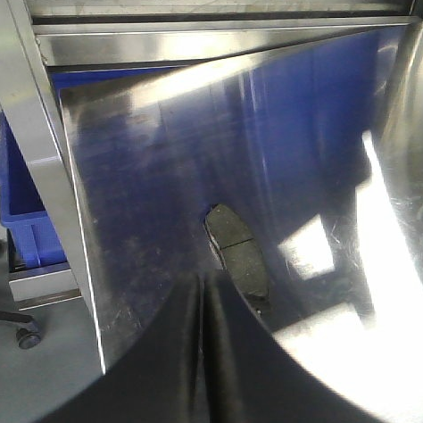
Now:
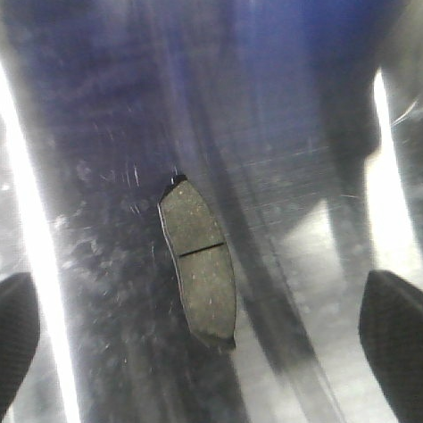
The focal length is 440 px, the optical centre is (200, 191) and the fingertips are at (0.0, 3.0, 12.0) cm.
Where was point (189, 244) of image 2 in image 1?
[228, 241]
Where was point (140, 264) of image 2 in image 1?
[192, 260]
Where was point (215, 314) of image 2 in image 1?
[252, 282]
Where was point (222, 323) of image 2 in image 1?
[258, 287]
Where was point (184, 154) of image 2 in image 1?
[217, 192]
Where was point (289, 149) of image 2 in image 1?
[294, 185]
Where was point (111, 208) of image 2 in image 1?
[168, 228]
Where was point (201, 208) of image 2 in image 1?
[234, 218]
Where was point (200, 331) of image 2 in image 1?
[242, 293]
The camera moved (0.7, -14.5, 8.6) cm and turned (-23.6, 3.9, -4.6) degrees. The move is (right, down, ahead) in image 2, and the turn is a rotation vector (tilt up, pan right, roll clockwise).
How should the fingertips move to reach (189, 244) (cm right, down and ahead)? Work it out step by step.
In image 1: (228, 241)
Lens distortion: small
Without the rotation = (228, 241) rotated by (23.6, -3.9, 4.6) degrees = (201, 57)
Disparity in y = 57 - 244 = -187 px
Pixels from centre = 57 - 191 = -134 px
Depth = (focal length · move down - pixels from centre · move ahead) / disparity = (440 · (-14.5) - (-134) · 8.6) / (-187) = (-6380 - (-1152.4)) / (-187) = -5227.6 / (-187) = 28.0 cm
Right of the camera = (x - centre x) · depth / focal length = (189 - 200) · 28.0 / 440 = -0.7 cm
Down from the camera = (y - centre y) · depth / focal length = (244 - 191) · 28.0 / 440 = 3.4 cm
From the fingertips = (right, down, depth) - fingertips = (-0.7, 3.4, 28.0) - (0.0, 3.0, 12.0) = (-0.7, 0.4, 16.0) cm
Between the fingers? no
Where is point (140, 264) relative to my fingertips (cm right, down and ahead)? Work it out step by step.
In image 1: (192, 260)
Lens distortion: small
Without the rotation = (192, 260) rotated by (23.6, -3.9, 4.6) degrees = (163, 74)
Disparity in y = 74 - 264 = -190 px
Pixels from centre = 74 - 191 = -117 px
Depth = (focal length · move down - pixels from centre · move ahead) / disparity = (440 · (-14.5) - (-117) · 8.6) / (-190) = (-6380 - (-1006.2)) / (-190) = -5373.8 / (-190) = 28.3 cm
Right of the camera = (x - centre x) · depth / focal length = (140 - 200) · 28.3 / 440 = -3.9 cm
Down from the camera = (y - centre y) · depth / focal length = (264 - 191) · 28.3 / 440 = 4.7 cm
From the fingertips = (right, down, depth) - fingertips = (-3.9, 4.7, 28.3) - (0.0, 3.0, 12.0) = (-3.9, 1.7, 16.3) cm
Between the fingers? no
